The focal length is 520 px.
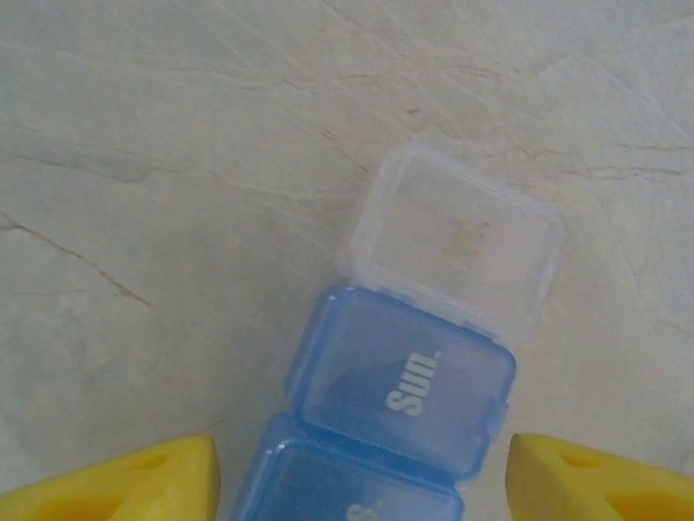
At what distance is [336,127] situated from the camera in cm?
11.6

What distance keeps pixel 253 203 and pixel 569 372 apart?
0.287ft

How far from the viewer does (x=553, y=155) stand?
0.423 feet

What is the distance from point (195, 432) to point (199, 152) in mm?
58

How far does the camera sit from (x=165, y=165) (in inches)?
4.24

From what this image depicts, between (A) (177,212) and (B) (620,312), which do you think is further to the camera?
(B) (620,312)

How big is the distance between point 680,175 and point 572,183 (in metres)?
0.03

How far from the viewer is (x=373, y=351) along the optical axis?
0.09m

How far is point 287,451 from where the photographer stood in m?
0.09

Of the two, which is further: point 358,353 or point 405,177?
point 405,177

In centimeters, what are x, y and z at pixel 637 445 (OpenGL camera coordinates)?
(7.6, -4.9, -13.4)

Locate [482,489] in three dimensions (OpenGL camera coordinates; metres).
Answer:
(0.032, -0.055, -0.123)

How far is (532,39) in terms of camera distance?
5.04 inches

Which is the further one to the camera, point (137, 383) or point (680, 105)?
point (680, 105)

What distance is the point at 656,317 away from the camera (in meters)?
0.14

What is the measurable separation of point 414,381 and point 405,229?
3.7 cm

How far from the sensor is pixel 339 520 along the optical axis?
9.3cm
